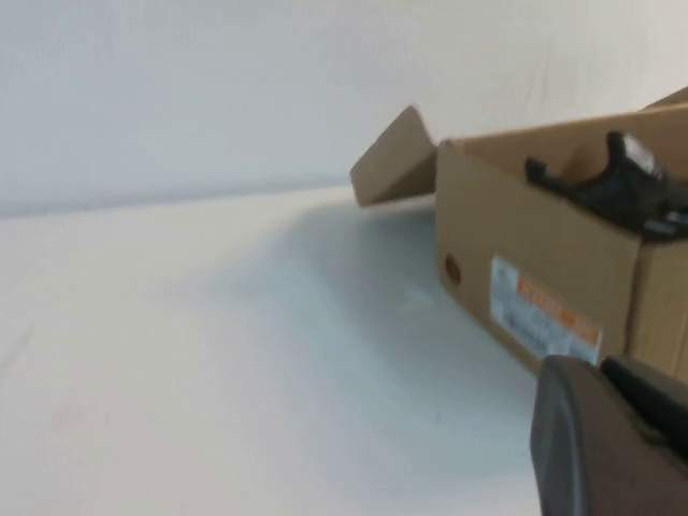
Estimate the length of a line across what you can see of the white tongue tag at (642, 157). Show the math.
Actual size ~ 3.8 cm
Endpoints: (623, 141), (661, 174)
Apparent size = sqrt((661 - 623)**2 + (174 - 141)**2) = 50 px
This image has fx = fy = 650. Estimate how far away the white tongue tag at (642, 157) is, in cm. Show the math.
Depth = focal length * actual size / apparent size = 650 * 3.8 / 50 = 49.4 cm
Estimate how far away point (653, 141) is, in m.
0.545
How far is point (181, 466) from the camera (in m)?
0.371
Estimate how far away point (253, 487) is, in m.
0.353
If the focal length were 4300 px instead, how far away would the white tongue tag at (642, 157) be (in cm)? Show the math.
Depth = focal length * actual size / apparent size = 4300 * 3.8 / 50 = 326.8 cm
